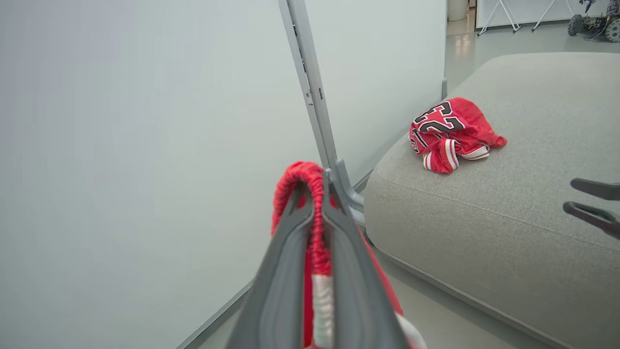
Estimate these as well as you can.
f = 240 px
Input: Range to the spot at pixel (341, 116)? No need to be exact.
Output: Approximately 826 millimetres.
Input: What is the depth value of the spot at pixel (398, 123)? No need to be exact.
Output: Approximately 1113 millimetres.
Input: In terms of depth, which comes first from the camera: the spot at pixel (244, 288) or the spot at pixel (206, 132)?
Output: The spot at pixel (206, 132).
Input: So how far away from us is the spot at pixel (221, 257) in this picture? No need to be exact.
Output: Approximately 619 millimetres.
